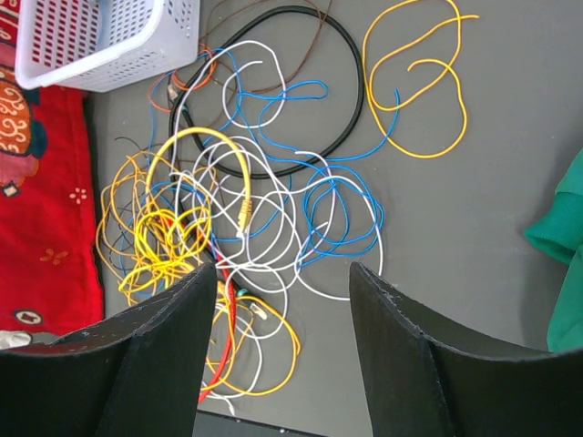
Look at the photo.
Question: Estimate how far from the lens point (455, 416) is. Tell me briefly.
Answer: Roughly 6.1 cm from the viewpoint.

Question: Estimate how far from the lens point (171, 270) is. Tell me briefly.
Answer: Roughly 42.5 cm from the viewpoint.

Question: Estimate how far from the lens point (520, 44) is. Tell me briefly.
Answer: Roughly 31.0 cm from the viewpoint.

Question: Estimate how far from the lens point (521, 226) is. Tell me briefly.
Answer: Roughly 29.4 cm from the viewpoint.

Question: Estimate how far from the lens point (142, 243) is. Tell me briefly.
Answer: Roughly 44.4 cm from the viewpoint.

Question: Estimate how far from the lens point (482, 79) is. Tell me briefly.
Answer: Roughly 32.0 cm from the viewpoint.

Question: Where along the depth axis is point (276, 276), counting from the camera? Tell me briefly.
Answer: Roughly 38.6 cm.

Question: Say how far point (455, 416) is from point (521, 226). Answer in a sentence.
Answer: That's roughly 28.7 cm.

